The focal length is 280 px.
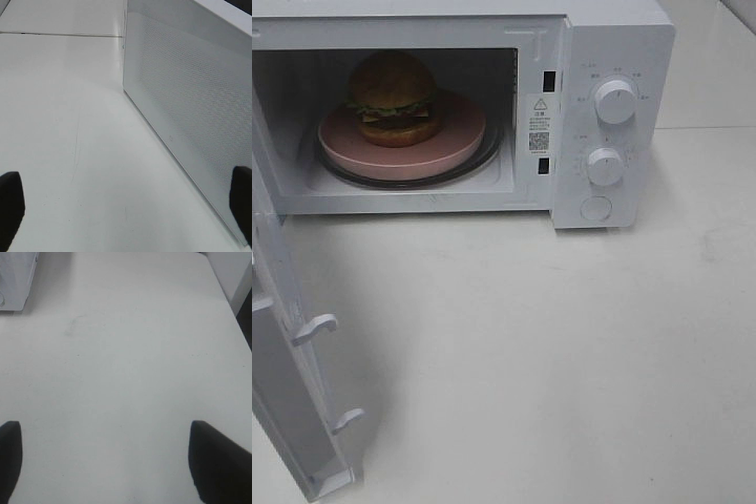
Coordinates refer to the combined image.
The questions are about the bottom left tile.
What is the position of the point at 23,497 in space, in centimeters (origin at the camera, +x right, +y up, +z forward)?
(-12.0, -13.9, 33.4)

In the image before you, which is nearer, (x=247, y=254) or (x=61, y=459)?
(x=61, y=459)

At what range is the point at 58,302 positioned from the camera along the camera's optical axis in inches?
21.53

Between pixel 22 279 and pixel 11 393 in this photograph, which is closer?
pixel 11 393

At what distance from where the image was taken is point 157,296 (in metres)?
0.584

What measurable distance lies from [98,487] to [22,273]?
367mm

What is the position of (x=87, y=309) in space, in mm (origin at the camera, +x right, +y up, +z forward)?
(-75, 133, 542)

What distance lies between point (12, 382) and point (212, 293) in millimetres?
436

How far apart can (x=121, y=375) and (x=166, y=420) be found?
9.9 cm

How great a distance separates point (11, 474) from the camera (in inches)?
4.13

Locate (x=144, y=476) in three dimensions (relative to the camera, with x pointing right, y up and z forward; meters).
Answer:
(0.022, -0.121, 0.361)

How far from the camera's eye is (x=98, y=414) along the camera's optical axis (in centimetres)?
40.7

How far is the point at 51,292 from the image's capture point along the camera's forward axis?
1.847ft

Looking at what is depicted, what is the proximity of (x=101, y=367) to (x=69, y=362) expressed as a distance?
2.07 inches

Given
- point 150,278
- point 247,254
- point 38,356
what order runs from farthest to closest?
1. point 150,278
2. point 247,254
3. point 38,356

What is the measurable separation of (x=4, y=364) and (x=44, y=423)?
0.129 metres

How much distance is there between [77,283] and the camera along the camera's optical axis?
58.8 centimetres

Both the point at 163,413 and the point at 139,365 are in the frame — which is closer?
the point at 163,413

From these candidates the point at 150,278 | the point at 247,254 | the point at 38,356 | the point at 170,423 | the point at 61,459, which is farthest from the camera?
the point at 150,278

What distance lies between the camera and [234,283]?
1.881ft

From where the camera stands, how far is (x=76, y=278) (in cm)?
59.8

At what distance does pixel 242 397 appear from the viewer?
448mm

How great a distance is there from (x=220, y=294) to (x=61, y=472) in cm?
47.2
